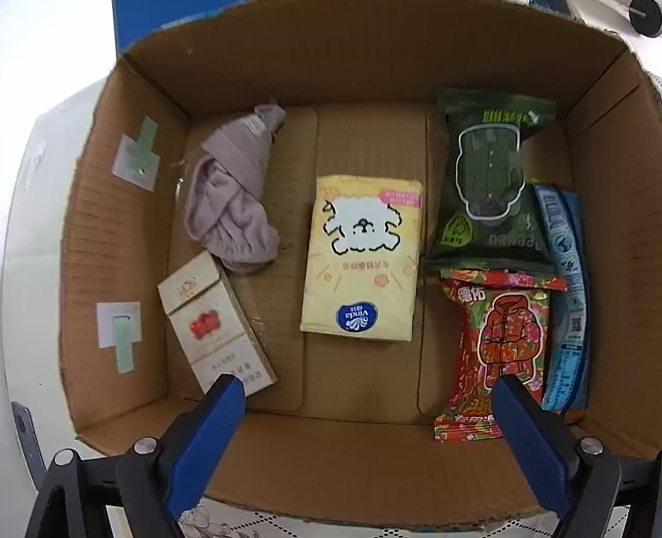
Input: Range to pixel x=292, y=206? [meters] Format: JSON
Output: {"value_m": 0.233}
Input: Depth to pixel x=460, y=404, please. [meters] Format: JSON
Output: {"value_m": 0.177}
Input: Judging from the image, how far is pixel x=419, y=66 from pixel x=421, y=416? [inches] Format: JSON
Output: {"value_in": 9.4}
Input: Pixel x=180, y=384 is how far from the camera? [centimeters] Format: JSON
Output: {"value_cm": 23.6}
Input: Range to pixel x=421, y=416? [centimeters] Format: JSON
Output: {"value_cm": 20.4}
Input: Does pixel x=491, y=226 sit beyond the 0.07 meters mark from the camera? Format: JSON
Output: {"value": true}
